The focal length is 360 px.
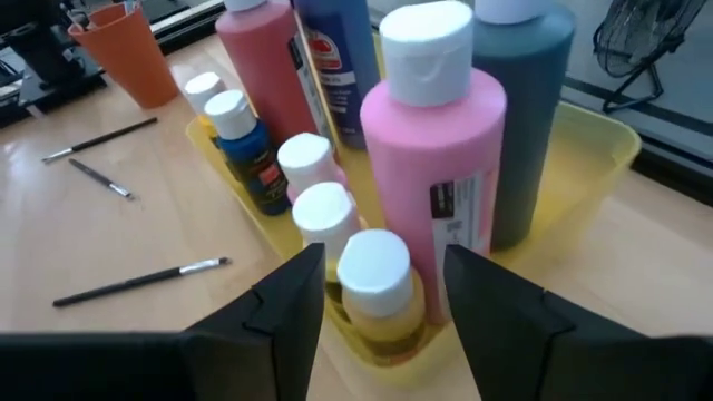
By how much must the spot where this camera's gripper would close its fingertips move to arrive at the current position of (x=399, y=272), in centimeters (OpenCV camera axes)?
(0.6, 0.9, 2.5)

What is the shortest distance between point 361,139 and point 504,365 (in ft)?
0.84

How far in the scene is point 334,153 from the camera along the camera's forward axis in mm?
310

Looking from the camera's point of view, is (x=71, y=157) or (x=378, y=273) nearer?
(x=378, y=273)

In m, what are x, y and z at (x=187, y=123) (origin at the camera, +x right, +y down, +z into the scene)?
(-0.197, -0.088, 0.425)

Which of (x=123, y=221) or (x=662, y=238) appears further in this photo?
(x=123, y=221)

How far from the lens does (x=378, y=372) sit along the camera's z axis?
192mm

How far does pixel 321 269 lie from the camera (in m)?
0.10

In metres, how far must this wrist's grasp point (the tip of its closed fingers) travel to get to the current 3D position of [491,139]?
0.05

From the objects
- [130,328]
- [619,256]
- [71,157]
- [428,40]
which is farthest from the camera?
[71,157]

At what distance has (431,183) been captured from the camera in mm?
120

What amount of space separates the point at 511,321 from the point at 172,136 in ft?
1.40

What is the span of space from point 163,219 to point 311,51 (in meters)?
0.20

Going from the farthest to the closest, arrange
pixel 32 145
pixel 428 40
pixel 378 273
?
pixel 32 145, pixel 378 273, pixel 428 40

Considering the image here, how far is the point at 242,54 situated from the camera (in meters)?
0.22

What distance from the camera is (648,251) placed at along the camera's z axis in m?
0.21

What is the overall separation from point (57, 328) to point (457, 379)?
0.28 m

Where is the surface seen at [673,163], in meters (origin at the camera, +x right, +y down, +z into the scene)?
(0.203, -0.022, 0.228)

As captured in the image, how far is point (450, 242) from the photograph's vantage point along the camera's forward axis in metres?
0.14

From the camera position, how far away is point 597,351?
0.05 m

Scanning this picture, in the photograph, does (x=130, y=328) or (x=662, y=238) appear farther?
(x=130, y=328)

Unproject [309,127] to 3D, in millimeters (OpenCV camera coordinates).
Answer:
(-34, -52, 268)

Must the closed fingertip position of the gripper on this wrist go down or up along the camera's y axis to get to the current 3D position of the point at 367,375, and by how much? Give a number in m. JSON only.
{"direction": "down", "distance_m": 0.080}

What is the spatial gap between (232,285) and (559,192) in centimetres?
23.9

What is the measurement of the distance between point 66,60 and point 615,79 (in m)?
1.92

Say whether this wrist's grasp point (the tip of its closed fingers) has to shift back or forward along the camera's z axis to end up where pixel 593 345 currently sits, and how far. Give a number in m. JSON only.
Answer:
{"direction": "back", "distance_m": 0.058}

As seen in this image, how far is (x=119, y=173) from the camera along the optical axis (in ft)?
1.26
